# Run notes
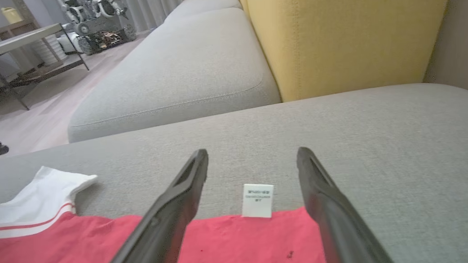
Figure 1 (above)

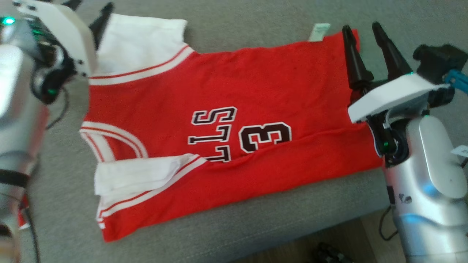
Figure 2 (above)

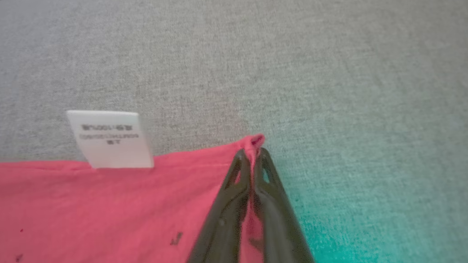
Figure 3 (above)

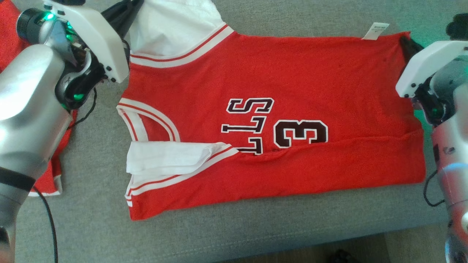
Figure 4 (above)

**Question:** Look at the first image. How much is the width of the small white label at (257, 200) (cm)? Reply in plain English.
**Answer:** Best guess: 2.8 cm.

